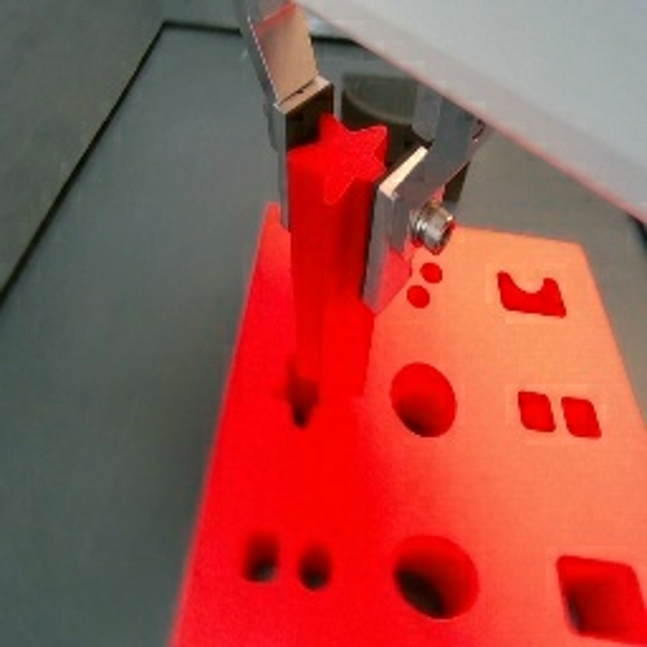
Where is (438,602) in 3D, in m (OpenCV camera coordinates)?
(0.065, 0.110, 0.209)

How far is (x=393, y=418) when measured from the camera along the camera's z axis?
213 millimetres

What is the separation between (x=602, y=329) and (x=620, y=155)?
23.0 cm

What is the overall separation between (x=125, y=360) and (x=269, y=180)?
0.611ft

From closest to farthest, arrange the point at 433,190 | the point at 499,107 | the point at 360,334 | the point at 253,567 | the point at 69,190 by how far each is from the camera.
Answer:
1. the point at 499,107
2. the point at 433,190
3. the point at 360,334
4. the point at 253,567
5. the point at 69,190

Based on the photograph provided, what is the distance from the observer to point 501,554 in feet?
0.595

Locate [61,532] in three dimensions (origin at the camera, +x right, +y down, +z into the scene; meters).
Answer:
(-0.147, 0.089, 0.226)

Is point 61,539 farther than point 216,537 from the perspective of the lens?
Yes

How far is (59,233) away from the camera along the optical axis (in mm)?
342

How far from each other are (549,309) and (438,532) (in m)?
0.151

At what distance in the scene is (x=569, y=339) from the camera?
242mm

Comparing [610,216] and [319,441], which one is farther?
[610,216]

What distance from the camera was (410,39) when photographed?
75 millimetres

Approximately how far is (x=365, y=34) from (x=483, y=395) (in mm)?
179

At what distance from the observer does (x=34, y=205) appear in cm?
33.7

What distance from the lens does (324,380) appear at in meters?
0.174

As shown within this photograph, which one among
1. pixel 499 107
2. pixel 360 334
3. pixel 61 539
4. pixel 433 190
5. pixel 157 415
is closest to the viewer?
pixel 499 107

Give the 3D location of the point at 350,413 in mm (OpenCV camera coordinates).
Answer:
(18, 35, 214)

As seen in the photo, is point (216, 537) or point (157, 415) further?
point (157, 415)

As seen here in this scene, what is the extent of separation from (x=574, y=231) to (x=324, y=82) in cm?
33.5

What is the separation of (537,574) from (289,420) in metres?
0.128

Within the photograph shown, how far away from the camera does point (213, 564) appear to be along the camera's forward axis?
17.6cm

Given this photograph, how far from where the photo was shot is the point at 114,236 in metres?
0.343
